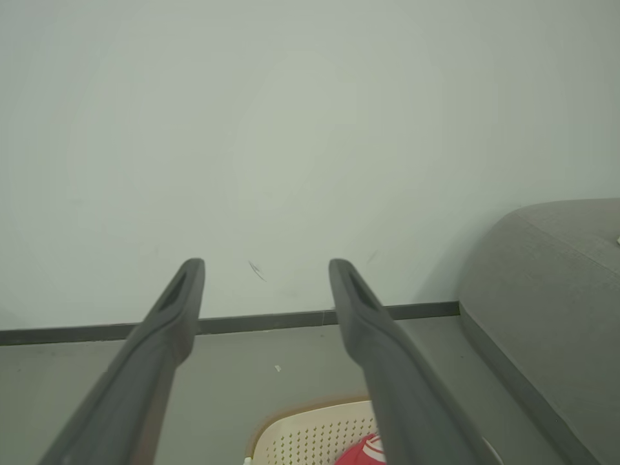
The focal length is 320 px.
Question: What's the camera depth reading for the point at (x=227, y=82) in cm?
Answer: ~47.9 cm

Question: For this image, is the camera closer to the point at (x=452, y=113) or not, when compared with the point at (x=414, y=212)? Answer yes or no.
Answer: yes

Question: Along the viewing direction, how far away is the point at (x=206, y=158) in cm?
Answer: ~53.2 cm

